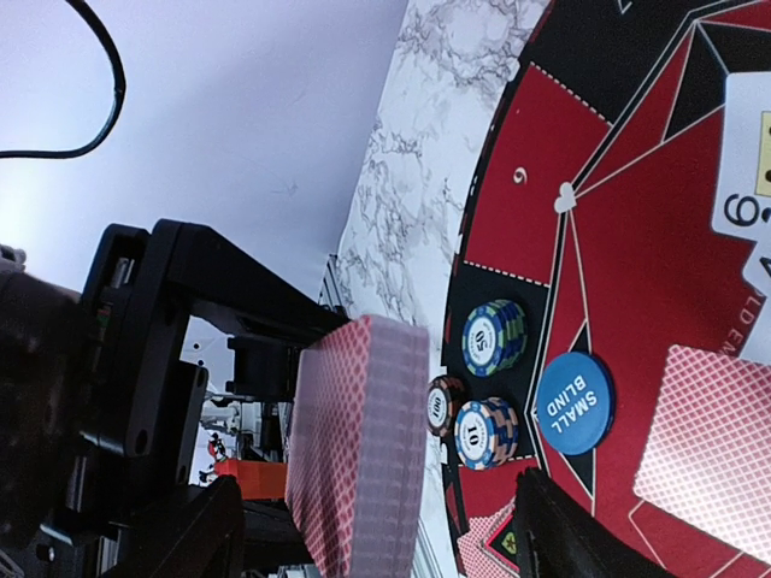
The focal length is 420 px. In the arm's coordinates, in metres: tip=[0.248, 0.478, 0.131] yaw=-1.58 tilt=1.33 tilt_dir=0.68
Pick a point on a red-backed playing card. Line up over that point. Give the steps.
Red-backed playing card: at (705, 469)
Spot straight below the gripper: (380, 496)
Offset right in the image ≈ 0.027 m
Offset up in the image ≈ -0.009 m (as if seen from straight overhead; perspective puts the point's pixel above the landing spot)
Image right, in the arm's axes = (cos(yaw), sin(yaw)) = (cos(-1.58), sin(-1.58)) = (-0.009, -1.000)
Image up, in the arm's axes = (-sin(yaw), cos(yaw)) = (1.000, -0.009)
Move = offset right × image right + offset up × image up = 0.027 × (-0.009, -1.000) + (-0.009) × (1.000, -0.009) = (-0.009, -0.027) m
Goal = tip + move = (0.248, 0.478) + (-0.009, -0.027) = (0.239, 0.451) m
Length of the move = √((-0.009)² + (-0.027)²) = 0.028 m
Lined up to begin with (within 0.02 m)? 0.028 ≥ 0.02, so no
